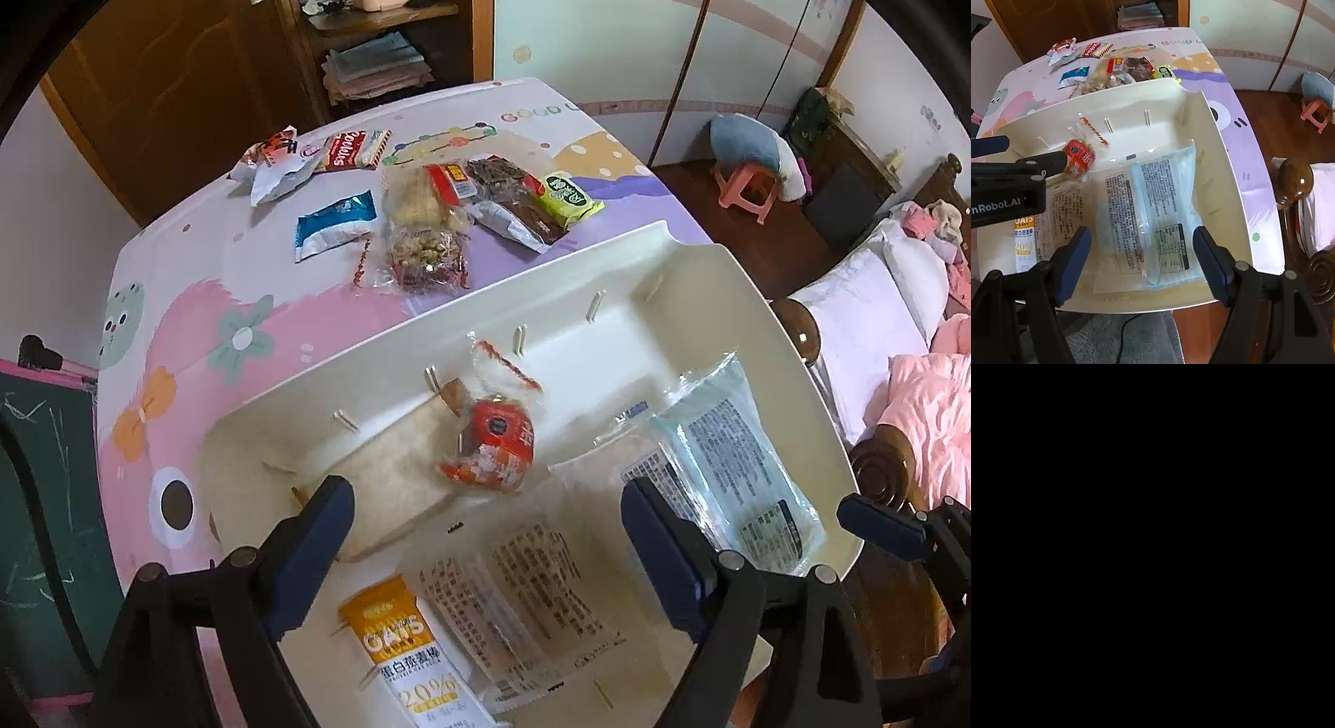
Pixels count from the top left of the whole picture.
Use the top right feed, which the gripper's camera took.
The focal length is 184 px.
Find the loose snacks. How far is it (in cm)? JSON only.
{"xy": [1110, 73], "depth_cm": 29.4}
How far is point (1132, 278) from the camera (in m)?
0.162
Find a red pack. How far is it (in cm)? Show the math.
Location: (1078, 161)
Edge pixels: (1066, 173), (1086, 144)
Apparent size = √((1086 − 1066)² + (173 − 144)²) = 35 px
True size ≈ 4.6 cm
Depth = focal length × true size ÷ apparent size = 184 × 4.6 ÷ 35 = 24.2 cm
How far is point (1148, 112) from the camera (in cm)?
25.2
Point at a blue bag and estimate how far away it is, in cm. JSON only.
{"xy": [1165, 213], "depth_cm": 16.9}
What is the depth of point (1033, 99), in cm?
35.4
